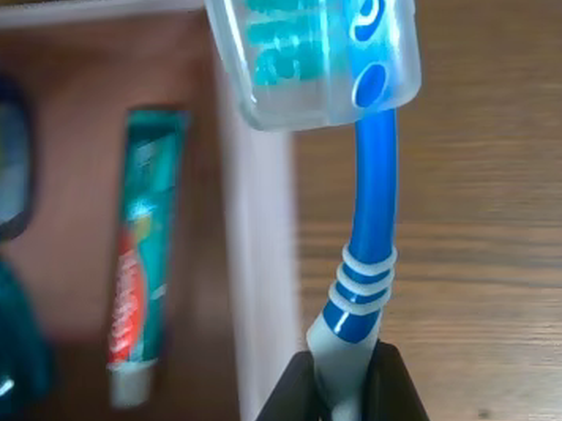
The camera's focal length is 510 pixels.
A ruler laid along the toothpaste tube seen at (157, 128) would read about 0.14 m.
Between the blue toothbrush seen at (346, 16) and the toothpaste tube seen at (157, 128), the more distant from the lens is the toothpaste tube.
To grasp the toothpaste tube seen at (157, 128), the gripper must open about 0.02 m.
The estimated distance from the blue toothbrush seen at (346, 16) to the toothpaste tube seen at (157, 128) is 0.20 m.
